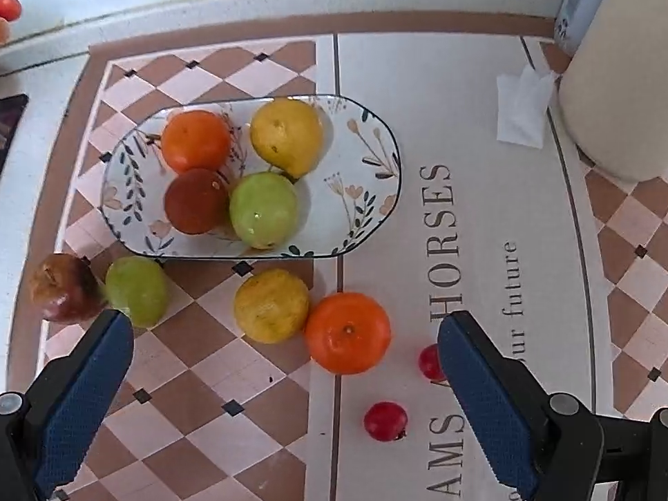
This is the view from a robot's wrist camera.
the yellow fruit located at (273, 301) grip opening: 5.5 cm
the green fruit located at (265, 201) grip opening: 5.3 cm
